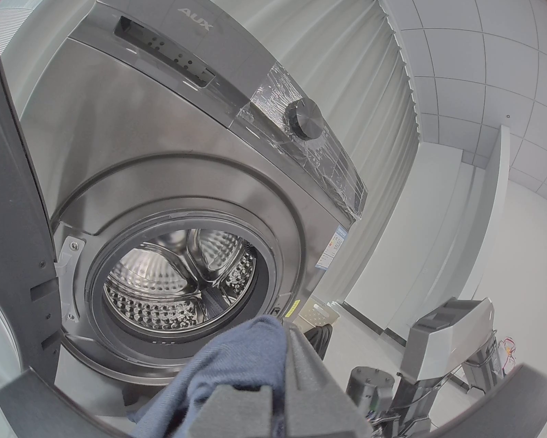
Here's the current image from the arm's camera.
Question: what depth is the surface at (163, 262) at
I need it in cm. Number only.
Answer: 47.2

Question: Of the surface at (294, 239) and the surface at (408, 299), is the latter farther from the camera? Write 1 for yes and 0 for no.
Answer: 1

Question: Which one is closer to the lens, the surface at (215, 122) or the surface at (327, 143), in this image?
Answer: surface at (215, 122)

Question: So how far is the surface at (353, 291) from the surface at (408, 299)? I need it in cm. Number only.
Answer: 76.2

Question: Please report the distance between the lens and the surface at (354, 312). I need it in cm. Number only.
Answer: 215.0

